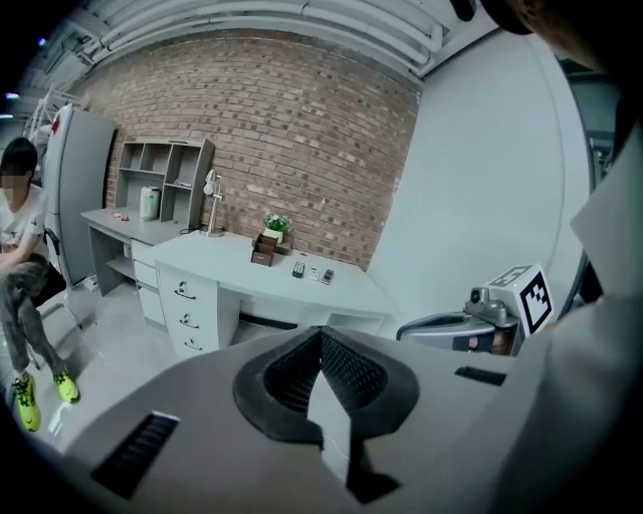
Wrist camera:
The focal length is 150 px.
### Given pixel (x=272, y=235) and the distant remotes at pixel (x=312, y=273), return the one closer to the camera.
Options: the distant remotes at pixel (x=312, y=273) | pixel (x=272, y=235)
the distant remotes at pixel (x=312, y=273)

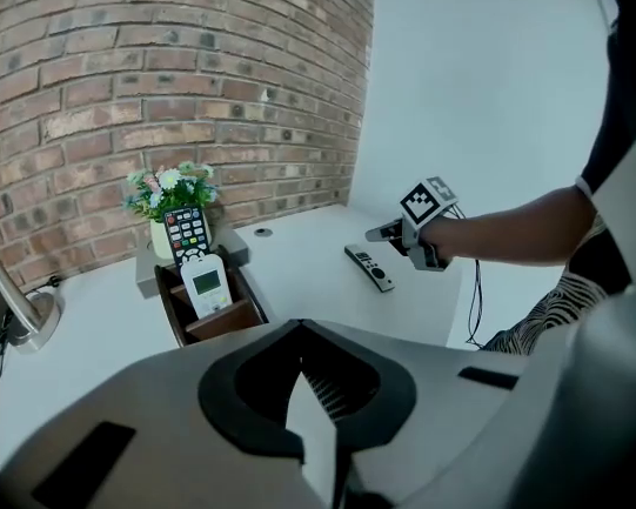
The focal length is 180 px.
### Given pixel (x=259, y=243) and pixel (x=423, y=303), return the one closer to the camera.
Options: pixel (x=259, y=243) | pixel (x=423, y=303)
pixel (x=423, y=303)

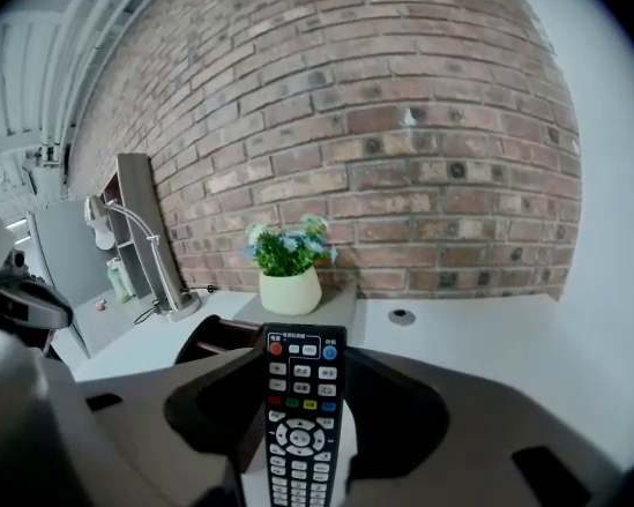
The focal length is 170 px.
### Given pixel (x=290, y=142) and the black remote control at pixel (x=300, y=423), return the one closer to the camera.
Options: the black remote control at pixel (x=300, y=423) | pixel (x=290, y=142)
the black remote control at pixel (x=300, y=423)

